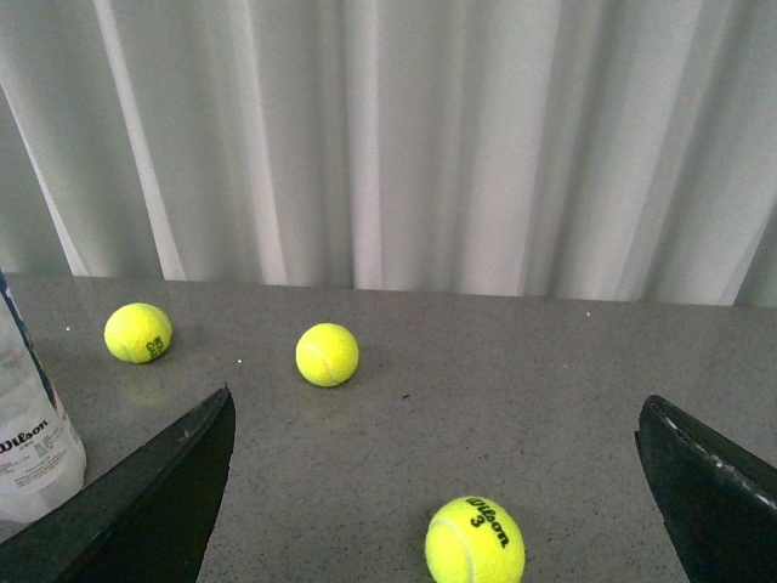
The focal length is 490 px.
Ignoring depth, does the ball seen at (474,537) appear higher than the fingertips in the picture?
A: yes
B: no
B
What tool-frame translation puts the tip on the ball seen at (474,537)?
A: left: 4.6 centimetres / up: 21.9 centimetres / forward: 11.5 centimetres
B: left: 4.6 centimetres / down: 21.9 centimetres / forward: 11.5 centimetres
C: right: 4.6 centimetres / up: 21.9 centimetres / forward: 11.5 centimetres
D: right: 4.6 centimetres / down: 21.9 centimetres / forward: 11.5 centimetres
D
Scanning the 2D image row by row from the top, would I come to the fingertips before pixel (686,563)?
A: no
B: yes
B
